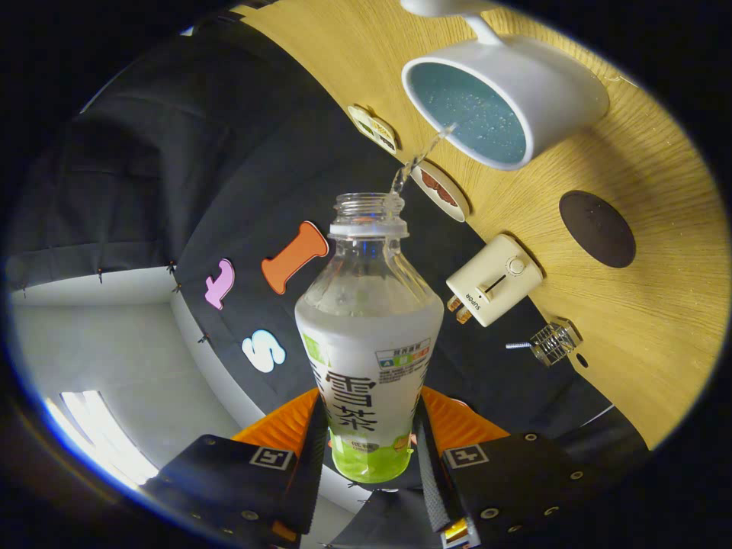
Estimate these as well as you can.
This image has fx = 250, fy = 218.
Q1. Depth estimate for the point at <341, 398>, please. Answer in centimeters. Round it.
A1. 9

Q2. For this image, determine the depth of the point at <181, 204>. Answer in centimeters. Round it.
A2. 100

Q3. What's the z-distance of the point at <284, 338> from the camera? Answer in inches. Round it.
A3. 34

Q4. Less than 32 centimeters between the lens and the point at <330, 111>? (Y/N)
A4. N

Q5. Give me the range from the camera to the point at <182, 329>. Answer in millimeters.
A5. 2146

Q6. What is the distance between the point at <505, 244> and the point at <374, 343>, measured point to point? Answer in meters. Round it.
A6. 0.35

